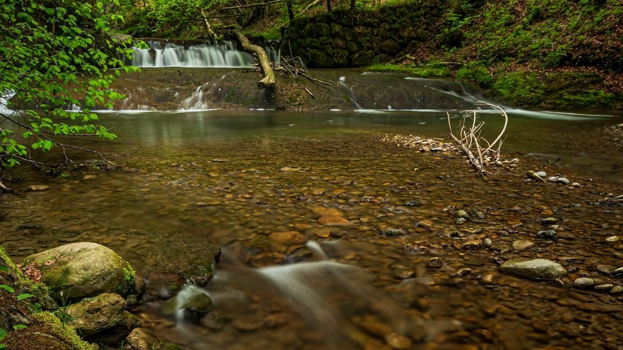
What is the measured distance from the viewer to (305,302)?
319 cm

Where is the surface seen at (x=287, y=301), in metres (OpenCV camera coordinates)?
(-0.18, 1.02, 3.22)

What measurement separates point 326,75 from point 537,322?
52.3 feet

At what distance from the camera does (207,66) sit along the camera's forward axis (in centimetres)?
1941

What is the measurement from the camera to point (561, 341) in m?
2.46

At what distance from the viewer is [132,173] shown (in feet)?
21.4

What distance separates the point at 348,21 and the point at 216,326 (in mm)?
19342

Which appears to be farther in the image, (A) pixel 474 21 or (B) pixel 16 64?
(A) pixel 474 21

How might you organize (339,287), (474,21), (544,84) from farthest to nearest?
(474,21), (544,84), (339,287)

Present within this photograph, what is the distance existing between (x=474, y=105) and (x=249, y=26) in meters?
17.2

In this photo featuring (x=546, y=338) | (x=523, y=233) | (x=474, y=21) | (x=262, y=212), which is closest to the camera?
(x=546, y=338)

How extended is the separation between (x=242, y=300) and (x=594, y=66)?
17.0 meters

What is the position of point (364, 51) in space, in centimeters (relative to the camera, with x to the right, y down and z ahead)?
(270, -606, 2048)

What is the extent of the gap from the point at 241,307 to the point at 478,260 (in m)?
2.09

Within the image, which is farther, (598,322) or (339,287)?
(339,287)

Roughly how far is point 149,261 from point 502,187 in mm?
4513

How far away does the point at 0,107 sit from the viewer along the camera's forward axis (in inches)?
532

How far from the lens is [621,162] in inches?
265

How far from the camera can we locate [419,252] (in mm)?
3733

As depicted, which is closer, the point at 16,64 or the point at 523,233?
the point at 523,233

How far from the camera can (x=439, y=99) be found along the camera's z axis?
1595 centimetres

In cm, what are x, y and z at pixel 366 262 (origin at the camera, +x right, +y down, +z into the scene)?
(51, 81, 365)

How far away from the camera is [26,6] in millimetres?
4758
